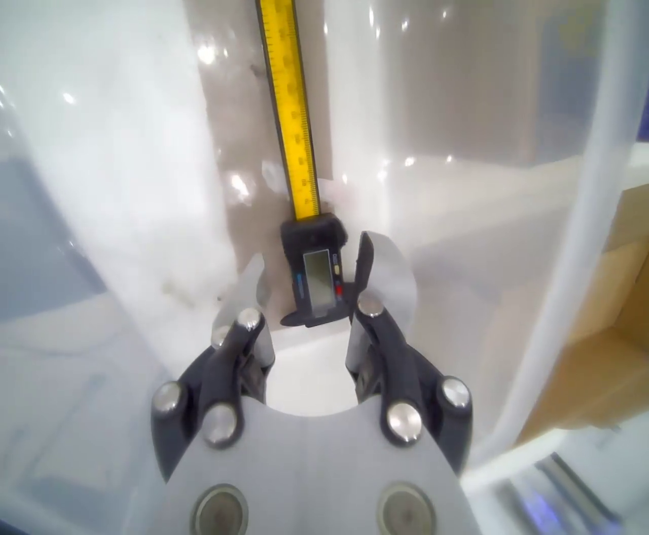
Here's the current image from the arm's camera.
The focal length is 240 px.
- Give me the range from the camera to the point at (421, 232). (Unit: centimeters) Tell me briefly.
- Depth: 16.2 cm.
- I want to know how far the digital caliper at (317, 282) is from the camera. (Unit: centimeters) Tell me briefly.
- Depth: 14.3 cm.
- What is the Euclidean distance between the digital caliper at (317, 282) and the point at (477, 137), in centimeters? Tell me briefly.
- Straight line: 12.9 cm.
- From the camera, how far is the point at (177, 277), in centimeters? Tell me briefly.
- That's 14.2 cm.
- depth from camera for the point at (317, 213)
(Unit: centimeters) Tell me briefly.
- It's about 13.3 cm away.
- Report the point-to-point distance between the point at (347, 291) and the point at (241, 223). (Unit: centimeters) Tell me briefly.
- My estimate is 7.6 cm.
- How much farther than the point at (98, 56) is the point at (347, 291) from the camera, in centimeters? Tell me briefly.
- The point at (347, 291) is farther by 6.4 cm.
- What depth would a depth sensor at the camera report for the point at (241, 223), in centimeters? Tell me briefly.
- The point at (241, 223) sits about 13.5 cm away.
